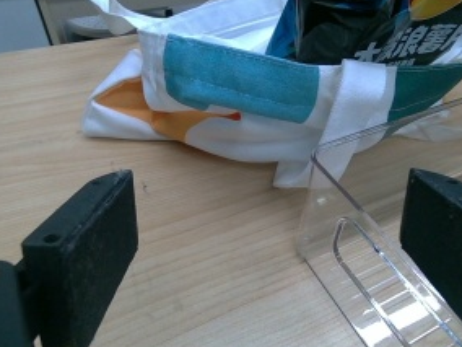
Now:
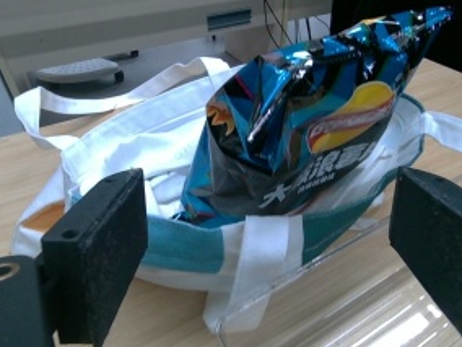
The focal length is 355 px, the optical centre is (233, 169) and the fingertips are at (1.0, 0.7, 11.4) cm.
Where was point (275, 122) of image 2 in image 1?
out of view
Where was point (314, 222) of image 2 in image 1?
[407, 77]
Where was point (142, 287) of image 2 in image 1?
[211, 164]
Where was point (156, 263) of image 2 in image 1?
[245, 104]
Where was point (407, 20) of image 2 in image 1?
out of view
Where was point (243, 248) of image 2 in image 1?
[339, 88]
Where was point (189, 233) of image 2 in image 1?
[286, 70]
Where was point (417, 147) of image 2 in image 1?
out of view
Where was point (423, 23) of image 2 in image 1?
out of view
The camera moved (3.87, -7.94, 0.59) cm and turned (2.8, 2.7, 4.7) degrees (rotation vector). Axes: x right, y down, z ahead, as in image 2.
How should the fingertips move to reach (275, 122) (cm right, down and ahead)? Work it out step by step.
Match in image 1: out of view, so can't triangulate
Estimated depth ≈ 17.0 cm
Right of the camera = (x − centre x) × depth ÷ focal length = (275 − 233) × 17.0 ÷ 355 = 2.0 cm
Down from the camera = (y − centre y) × depth ÷ focal length = (122 − 169) × 17.0 ÷ 355 = -2.3 cm
Offset = (right, down, depth) − fingertips = (2.0, -2.3, 17.0) − (1.0, 0.7, 11.4) = (1.0, -3.0, 5.6) cm
Between the fingers? no
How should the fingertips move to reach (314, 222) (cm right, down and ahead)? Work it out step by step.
Match in image 1: (407, 77)
Lens distortion: small
Corrected for the turn = (407, 77) rotated by (-2.8, -2.7, -4.7) degrees = (378, 84)
Shift in y = 84 − 222 = -138 px
Pixels from centre = 84 − 169 = -85 px
Depth = (focal length × move down − pixels from centre × move ahead) ÷ shift = (355 × (-7.94) − (-85) × 0.59) ÷ (-138) = (-2818.7 − (-50.15)) ÷ (-138) = -2768.55 ÷ (-138) = 20.1 cm
Right of the camera = (x − centre x) × depth ÷ focal length = (314 − 233) × 20.1 ÷ 355 = 4.6 cm
Down from the camera = (y − centre y) × depth ÷ focal length = (222 − 169) × 20.1 ÷ 355 = 3.0 cm
Offset = (right, down, depth) − fingertips = (4.6, 3.0, 20.1) − (1.0, 0.7, 11.4) = (3.6, 2.3, 8.7) cm
Between the fingers? no
